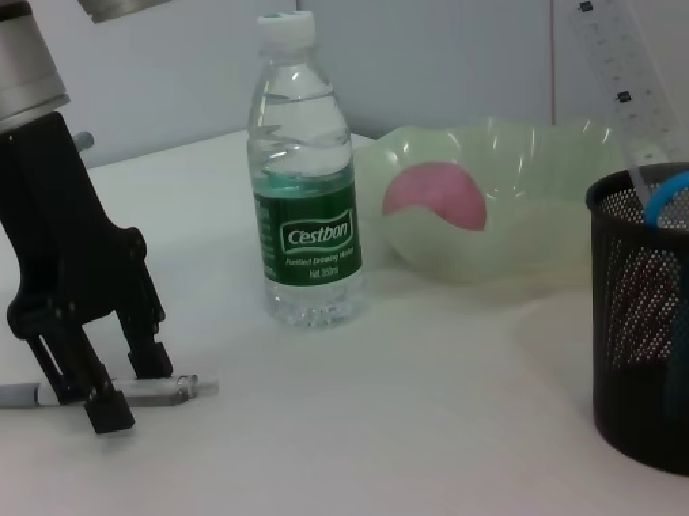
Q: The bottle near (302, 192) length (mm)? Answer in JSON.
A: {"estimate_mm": 179}
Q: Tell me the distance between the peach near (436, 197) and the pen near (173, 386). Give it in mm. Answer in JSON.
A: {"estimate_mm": 209}
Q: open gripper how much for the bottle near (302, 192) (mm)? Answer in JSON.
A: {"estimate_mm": 57}
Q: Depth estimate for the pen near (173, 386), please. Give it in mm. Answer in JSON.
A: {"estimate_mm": 425}
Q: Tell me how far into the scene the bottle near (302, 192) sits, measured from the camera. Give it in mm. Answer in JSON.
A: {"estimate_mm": 447}
